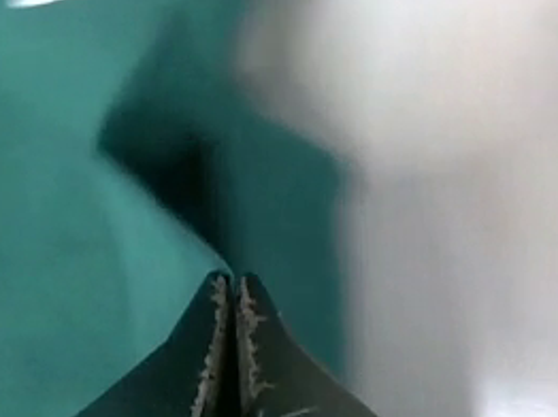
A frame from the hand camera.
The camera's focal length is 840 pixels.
1. Estimate the real-world distance between the spot at pixel (403,226) and the spot at pixel (24,60).
I'd say 11.0 cm.
2. What distance separates the spot at pixel (493,128) from the camera?
Around 17.4 cm.
3. How far back from the lens is the spot at pixel (118,62)?
Around 20.5 cm.
4. Along the viewing direction, how far away is the spot at pixel (343,145)?
That's 18.8 cm.
5. Which of the spot at pixel (403,226) or the spot at pixel (24,60) is the shorter distance from the camera?
The spot at pixel (403,226), I think.
6. In this picture, how far from the camera is the spot at pixel (452,28)?
The depth is 17.6 cm.
